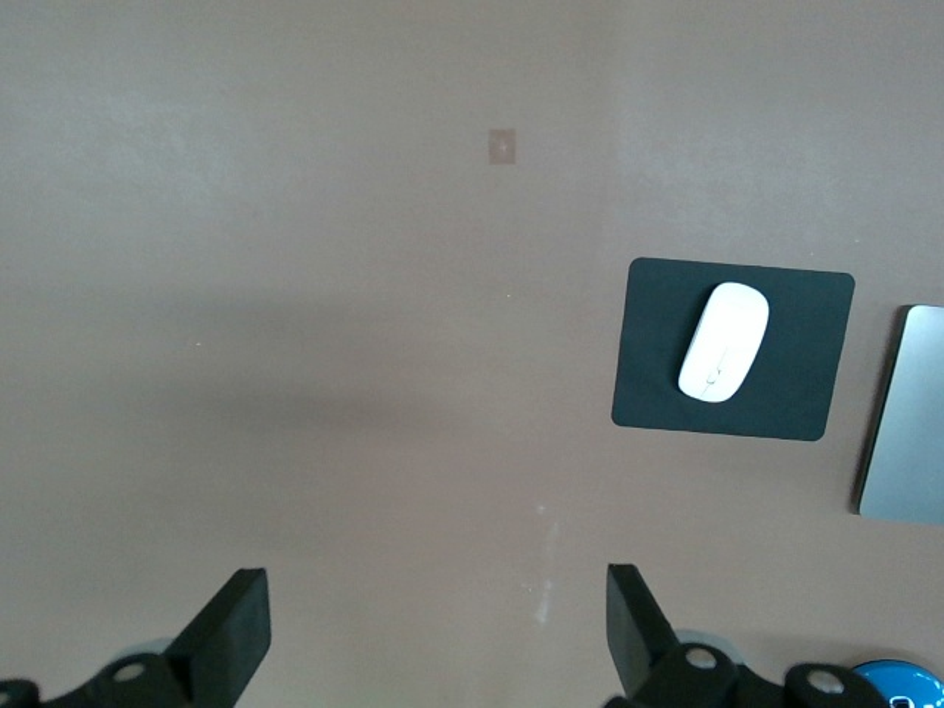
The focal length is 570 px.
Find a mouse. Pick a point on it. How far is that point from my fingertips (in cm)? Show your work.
Where the fingertips would meet: at (440, 576), depth ≈ 16.4 cm
Mouse: at (723, 339), depth ≈ 51.2 cm
Ahead = object depth - fingertip depth = 51.2 - 16.4 = 34.8 cm
Right of the fingertips ≈ 23.2 cm
Down from the fingertips ≈ -8.1 cm
Straight-line distance = sqrt(ahead^2 + right^2 + down^2) = sqrt(34.8^2 + 23.2^2 + (-8.1)^2) = 42.6 cm
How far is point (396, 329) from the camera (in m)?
0.546
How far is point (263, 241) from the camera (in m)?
0.532
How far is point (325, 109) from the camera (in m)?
0.504
